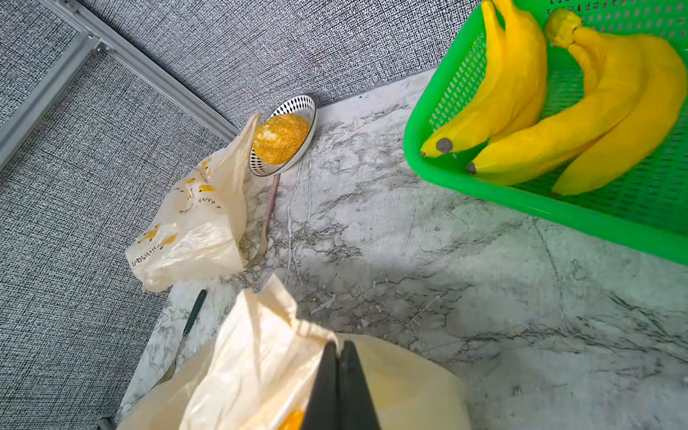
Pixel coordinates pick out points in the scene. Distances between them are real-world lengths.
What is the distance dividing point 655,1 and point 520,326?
12.43 inches

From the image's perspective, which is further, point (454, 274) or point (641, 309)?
point (454, 274)

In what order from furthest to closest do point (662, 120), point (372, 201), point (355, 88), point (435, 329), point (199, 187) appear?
point (355, 88), point (199, 187), point (372, 201), point (435, 329), point (662, 120)

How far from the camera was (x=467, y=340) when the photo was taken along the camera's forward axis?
0.297 m

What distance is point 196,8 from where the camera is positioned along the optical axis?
55.9 centimetres

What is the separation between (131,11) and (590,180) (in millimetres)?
881

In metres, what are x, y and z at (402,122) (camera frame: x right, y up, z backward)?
(0.101, 0.150, -0.480)

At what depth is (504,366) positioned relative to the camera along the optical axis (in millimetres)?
271

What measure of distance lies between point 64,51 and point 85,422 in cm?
78.3

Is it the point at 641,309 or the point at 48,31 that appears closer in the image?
the point at 641,309

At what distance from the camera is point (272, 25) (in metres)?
0.546

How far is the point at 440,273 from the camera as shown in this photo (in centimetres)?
34.2

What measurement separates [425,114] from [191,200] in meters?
0.518

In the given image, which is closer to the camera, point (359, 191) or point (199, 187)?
point (359, 191)

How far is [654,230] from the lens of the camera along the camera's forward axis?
0.174 meters

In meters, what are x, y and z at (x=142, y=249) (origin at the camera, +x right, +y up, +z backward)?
(-0.435, -0.069, -0.605)

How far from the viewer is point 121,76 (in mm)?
700

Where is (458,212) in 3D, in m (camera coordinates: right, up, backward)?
(0.145, 0.005, -0.359)

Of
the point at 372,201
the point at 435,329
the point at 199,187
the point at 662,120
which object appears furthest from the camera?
the point at 199,187

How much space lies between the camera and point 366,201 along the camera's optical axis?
45.9cm

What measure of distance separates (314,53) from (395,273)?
456 millimetres

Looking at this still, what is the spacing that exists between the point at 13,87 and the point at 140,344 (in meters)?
0.601

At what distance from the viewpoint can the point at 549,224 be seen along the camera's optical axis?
0.295m
